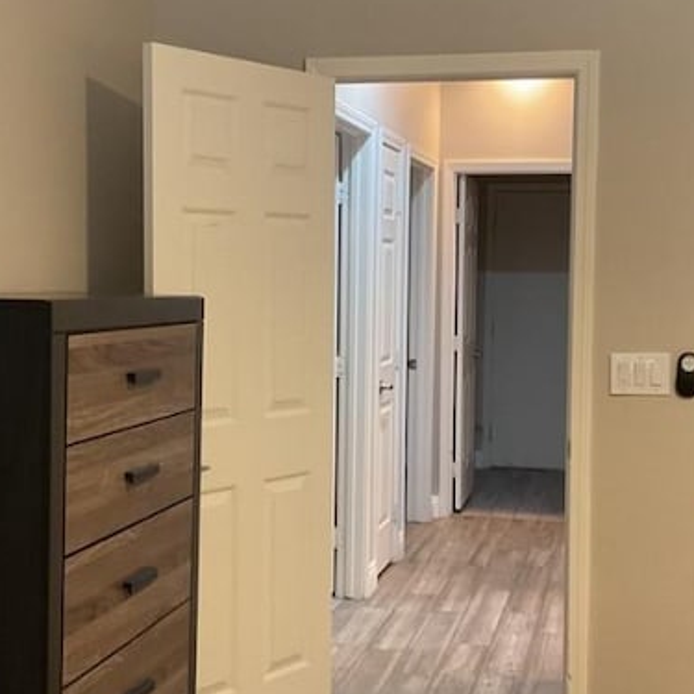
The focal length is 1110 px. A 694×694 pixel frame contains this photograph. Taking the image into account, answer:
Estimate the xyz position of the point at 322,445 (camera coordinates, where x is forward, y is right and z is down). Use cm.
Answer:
(334, -7, 29)

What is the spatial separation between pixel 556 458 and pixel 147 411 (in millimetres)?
6049

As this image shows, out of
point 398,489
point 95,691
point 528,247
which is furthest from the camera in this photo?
point 528,247

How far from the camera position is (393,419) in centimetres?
554

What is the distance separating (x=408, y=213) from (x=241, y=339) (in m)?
2.82

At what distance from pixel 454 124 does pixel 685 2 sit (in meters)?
3.26

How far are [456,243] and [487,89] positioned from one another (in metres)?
0.88

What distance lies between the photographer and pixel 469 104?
6.30m

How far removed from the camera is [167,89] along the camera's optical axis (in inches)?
113

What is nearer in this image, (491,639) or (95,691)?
(95,691)

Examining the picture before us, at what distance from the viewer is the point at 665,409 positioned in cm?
318

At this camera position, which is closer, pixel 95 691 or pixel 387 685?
pixel 95 691

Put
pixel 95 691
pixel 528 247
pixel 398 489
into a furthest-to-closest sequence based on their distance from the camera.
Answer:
pixel 528 247, pixel 398 489, pixel 95 691

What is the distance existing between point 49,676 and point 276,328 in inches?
53.5

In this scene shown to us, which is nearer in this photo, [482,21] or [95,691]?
[95,691]

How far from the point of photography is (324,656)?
11.1ft

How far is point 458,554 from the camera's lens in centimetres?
569

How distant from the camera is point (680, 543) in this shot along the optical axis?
3.21 metres

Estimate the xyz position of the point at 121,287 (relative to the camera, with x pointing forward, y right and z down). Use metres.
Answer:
(3.42, -0.69, -0.18)

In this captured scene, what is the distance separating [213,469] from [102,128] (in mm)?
1047

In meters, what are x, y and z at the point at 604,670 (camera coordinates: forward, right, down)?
(3.26, 0.76, 0.95)

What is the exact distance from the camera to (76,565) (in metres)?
2.11

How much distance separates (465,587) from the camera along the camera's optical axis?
507 centimetres
